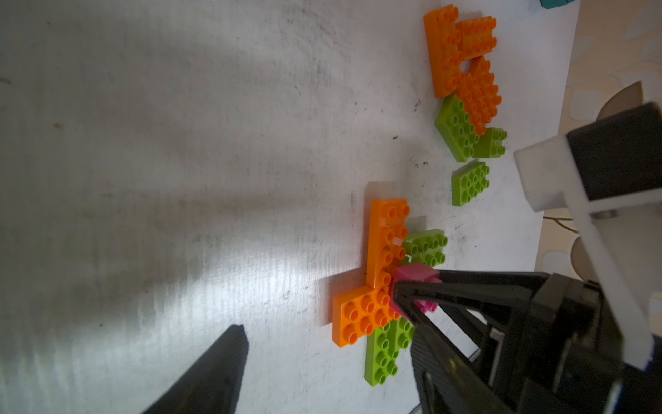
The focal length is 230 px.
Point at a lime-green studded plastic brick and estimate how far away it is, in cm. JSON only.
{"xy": [453, 125], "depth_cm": 21.4}
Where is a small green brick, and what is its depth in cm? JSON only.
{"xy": [380, 357], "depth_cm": 20.0}
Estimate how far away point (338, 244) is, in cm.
17.0
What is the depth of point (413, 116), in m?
0.20
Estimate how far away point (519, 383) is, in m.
0.12
